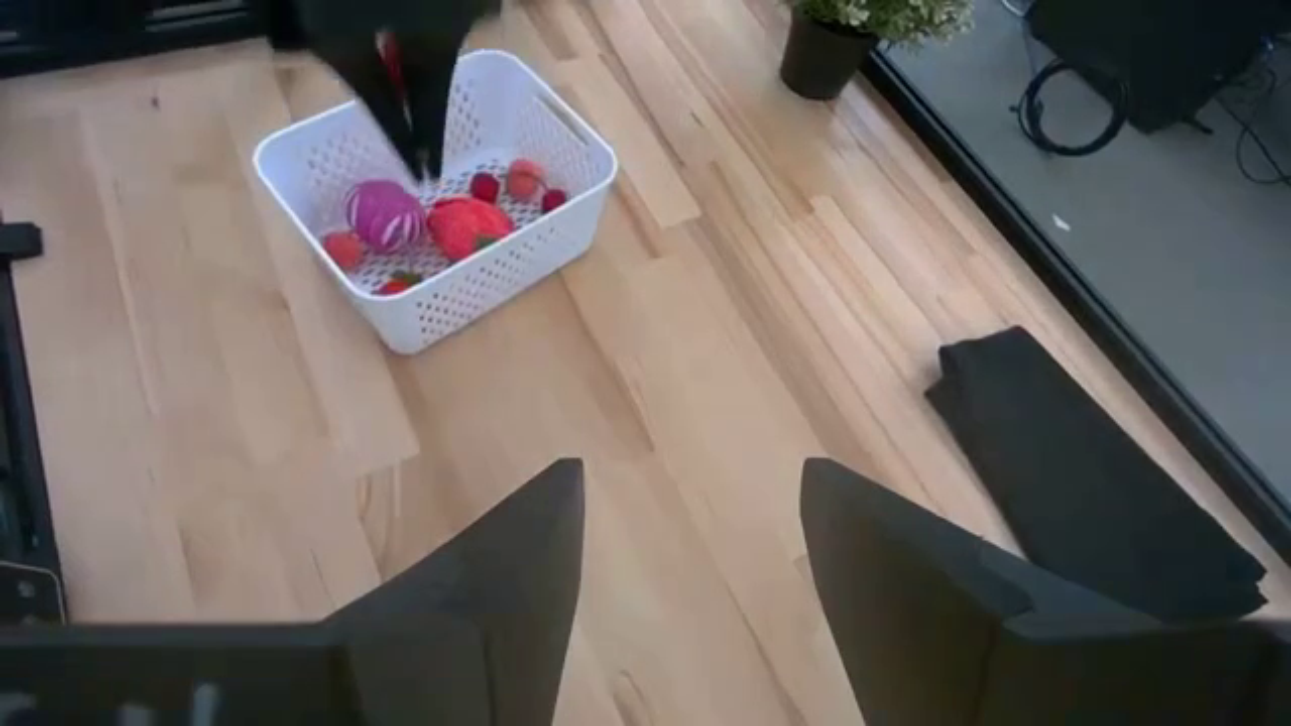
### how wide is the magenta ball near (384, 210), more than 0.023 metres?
yes

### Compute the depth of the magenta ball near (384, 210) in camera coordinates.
43.6 centimetres

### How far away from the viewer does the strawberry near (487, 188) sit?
49.6 centimetres

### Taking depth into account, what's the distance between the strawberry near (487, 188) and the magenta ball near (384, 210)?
8.7 centimetres

